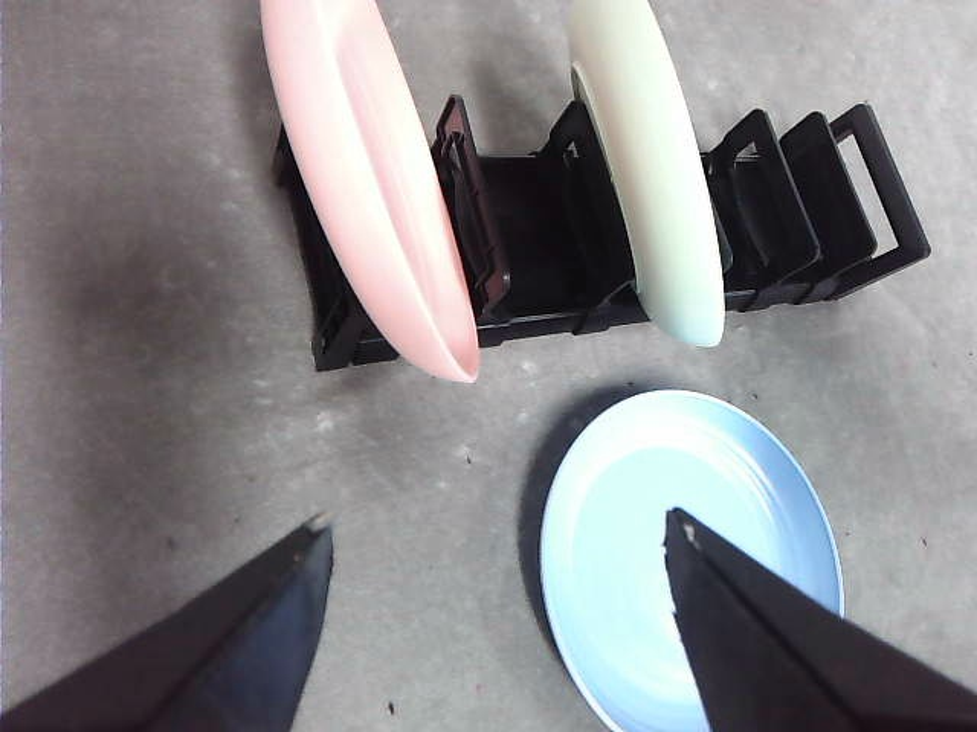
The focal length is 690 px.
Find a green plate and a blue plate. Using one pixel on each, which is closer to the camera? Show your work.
Green plate: at (648, 168), depth ≈ 28.7 cm
Blue plate: at (634, 534), depth ≈ 39.5 cm
Comparison: 28.7 < 39.5
Closer to the camera: green plate
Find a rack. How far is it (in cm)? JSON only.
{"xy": [536, 227], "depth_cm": 42.4}
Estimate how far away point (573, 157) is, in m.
0.400
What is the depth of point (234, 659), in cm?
8.6
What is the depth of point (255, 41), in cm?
40.0
